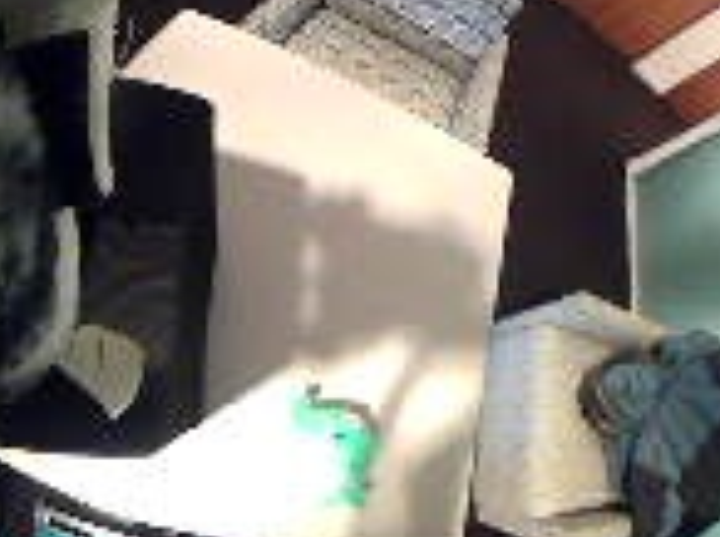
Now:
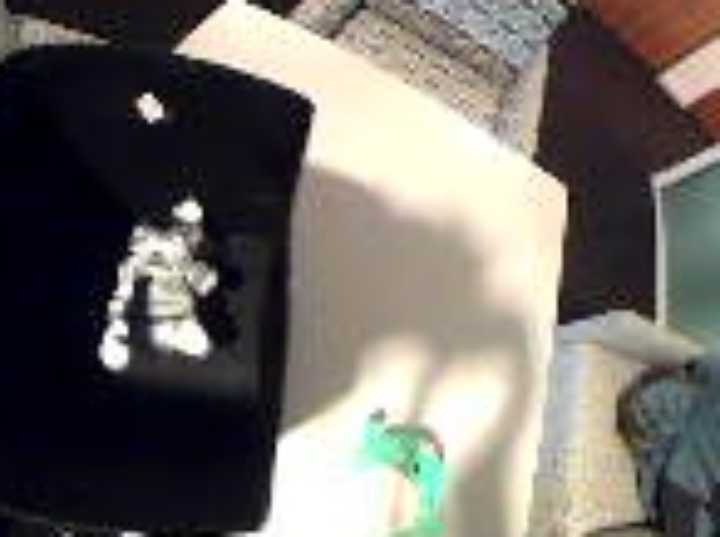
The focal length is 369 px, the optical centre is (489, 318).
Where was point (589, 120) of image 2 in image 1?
[559, 110]
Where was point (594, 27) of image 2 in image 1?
[563, 18]
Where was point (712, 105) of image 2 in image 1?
[686, 92]
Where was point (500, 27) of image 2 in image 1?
[457, 21]
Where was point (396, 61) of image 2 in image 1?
[350, 59]
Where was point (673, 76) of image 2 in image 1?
[647, 64]
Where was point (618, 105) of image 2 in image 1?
[589, 95]
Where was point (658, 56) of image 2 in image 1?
[631, 46]
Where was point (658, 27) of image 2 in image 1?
[630, 16]
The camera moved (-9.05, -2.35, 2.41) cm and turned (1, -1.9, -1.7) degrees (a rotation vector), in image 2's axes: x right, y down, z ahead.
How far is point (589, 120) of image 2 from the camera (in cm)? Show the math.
Same point in image 1: (559, 110)
Lens distortion: too large to triangulate
Estimated depth: about 247.9 cm
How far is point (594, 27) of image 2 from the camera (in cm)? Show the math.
Same point in image 1: (563, 18)
Lens distortion: too large to triangulate
Estimated depth: about 309.1 cm
